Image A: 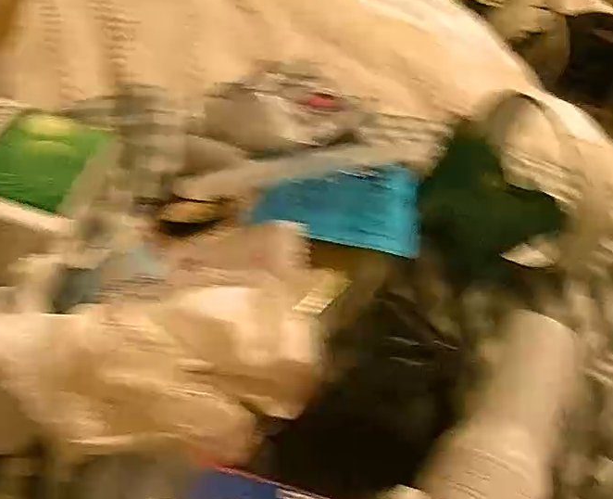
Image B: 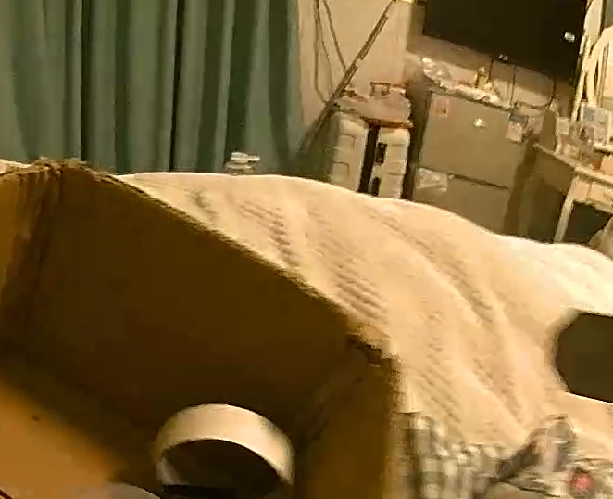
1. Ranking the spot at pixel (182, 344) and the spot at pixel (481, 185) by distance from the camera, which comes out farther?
spot at pixel (481, 185)
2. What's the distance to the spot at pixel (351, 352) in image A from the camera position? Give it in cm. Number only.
19.3
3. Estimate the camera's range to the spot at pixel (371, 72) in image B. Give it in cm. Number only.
230.7
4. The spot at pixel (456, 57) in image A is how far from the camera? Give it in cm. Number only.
61.3
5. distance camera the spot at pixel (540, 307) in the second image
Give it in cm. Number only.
59.2
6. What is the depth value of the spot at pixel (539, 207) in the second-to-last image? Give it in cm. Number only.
23.9
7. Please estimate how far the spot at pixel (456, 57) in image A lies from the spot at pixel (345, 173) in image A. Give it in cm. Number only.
40.9
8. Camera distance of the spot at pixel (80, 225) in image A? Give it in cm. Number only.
19.5
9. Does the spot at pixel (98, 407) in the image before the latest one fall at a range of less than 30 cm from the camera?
Yes
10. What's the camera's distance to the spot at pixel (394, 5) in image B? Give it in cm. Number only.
221.5
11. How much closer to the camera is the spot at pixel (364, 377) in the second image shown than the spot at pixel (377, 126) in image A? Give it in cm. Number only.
7.2
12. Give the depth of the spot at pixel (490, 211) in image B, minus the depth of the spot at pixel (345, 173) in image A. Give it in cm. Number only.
189.4
